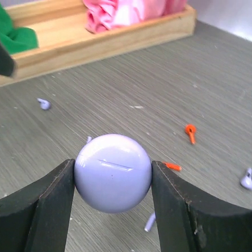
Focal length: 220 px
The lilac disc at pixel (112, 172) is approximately 4.7 cm in width.
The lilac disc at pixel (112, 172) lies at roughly 13.0 cm from the camera.
